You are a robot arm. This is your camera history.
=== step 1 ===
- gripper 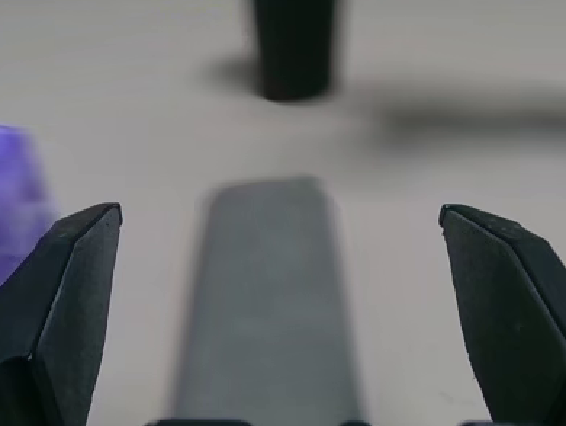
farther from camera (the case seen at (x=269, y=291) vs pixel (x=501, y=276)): The case seen at (x=269, y=291).
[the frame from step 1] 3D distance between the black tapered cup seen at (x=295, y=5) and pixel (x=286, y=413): 27 centimetres.
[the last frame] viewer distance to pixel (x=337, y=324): 19 centimetres.
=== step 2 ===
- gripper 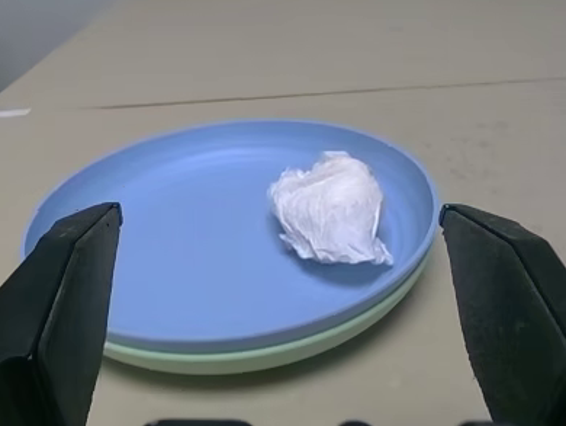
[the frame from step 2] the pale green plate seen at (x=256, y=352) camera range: 21 centimetres.
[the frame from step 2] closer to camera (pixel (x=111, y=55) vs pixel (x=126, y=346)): Pixel (x=126, y=346).
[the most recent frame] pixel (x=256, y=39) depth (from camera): 68 centimetres.
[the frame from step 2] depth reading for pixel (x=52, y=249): 9 centimetres.
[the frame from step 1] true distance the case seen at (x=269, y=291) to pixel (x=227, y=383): 4 centimetres.
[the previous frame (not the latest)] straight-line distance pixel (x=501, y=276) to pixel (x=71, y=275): 7 centimetres.
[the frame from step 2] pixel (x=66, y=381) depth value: 8 centimetres.
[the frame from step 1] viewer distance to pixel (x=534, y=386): 9 centimetres.
